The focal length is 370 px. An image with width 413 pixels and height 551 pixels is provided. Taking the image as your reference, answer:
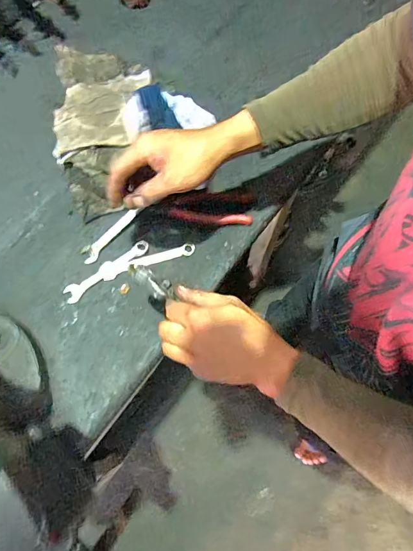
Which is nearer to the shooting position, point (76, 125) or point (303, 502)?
point (76, 125)

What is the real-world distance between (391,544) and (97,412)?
1271 millimetres

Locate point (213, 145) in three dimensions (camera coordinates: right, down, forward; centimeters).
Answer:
(0.9, -14.2, 41.1)

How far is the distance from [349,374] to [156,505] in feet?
3.704

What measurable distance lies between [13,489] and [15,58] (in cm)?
72.9

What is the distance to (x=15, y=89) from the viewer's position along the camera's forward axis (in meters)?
0.690

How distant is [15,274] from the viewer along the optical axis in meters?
0.580

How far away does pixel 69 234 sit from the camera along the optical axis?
605mm

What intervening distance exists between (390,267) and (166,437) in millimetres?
1179

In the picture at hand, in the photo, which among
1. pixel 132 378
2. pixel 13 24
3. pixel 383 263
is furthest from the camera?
pixel 13 24

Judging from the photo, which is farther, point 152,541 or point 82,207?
point 152,541

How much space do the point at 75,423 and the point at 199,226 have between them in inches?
13.56

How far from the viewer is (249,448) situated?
133.5 centimetres

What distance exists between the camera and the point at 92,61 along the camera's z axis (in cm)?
68.5

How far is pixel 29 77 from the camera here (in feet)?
2.291

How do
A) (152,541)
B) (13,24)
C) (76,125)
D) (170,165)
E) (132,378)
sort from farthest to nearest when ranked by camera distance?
(152,541) > (13,24) > (76,125) > (132,378) > (170,165)

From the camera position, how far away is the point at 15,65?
0.701 metres

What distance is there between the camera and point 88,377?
0.539 meters

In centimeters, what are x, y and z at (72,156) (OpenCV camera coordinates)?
(-21.0, -18.7, 59.9)

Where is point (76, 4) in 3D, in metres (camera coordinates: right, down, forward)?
(-0.247, -0.518, 0.734)

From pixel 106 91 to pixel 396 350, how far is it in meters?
0.589

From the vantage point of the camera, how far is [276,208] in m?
0.613

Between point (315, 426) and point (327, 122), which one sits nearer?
point (315, 426)
